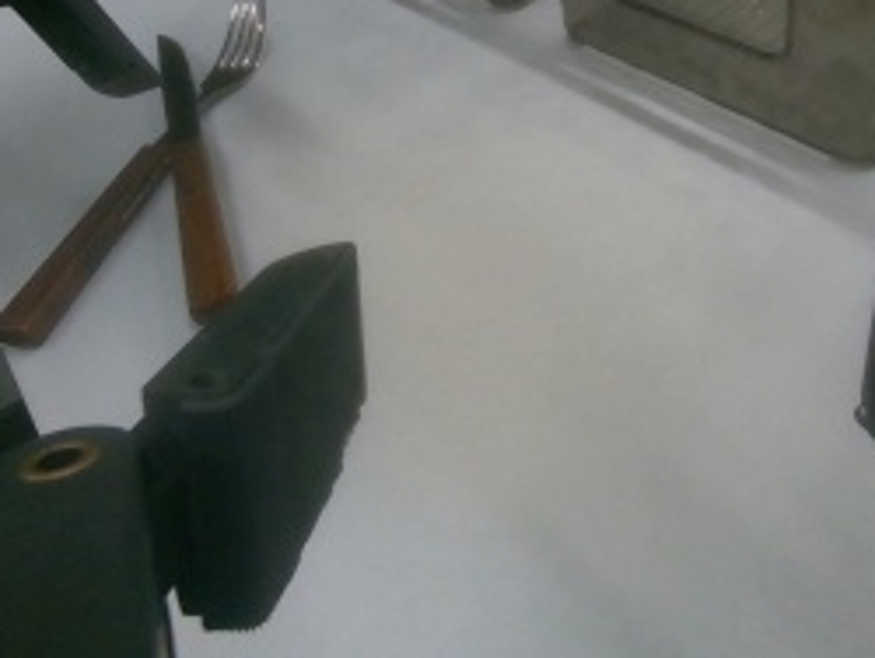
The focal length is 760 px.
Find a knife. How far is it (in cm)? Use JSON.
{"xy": [215, 267], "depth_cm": 25.7}
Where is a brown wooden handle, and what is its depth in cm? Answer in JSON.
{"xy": [22, 327], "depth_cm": 25.0}
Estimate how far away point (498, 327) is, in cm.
23.2
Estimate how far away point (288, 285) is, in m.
0.09
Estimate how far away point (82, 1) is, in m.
0.23
